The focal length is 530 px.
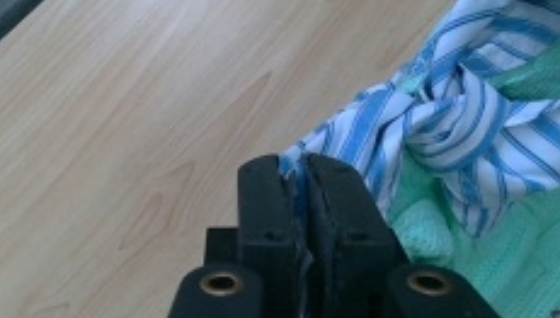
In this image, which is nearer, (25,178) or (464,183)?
(464,183)

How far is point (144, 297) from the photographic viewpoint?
0.257 m

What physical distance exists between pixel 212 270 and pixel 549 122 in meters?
0.089

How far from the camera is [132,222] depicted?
10.95 inches

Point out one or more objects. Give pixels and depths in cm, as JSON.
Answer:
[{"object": "striped cloth", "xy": [330, 139], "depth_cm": 10.2}, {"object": "knot", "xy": [452, 117], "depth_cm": 10.6}]

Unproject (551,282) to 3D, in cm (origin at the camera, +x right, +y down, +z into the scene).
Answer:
(11.6, 5.3, 23.5)

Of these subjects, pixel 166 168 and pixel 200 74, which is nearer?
pixel 166 168

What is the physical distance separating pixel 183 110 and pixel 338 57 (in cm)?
9.6

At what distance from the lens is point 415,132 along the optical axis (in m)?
0.105

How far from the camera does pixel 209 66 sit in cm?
32.2

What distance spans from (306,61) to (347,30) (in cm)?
3.2

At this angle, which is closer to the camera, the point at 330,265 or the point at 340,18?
the point at 330,265

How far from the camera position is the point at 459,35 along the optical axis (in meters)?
0.110

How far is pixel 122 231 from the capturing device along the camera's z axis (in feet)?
0.904

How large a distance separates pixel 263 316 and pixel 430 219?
69mm

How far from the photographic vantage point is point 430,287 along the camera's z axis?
2.87 inches

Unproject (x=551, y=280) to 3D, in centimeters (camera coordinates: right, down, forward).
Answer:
(11.7, 5.3, 23.6)

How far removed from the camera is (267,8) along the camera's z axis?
0.337m
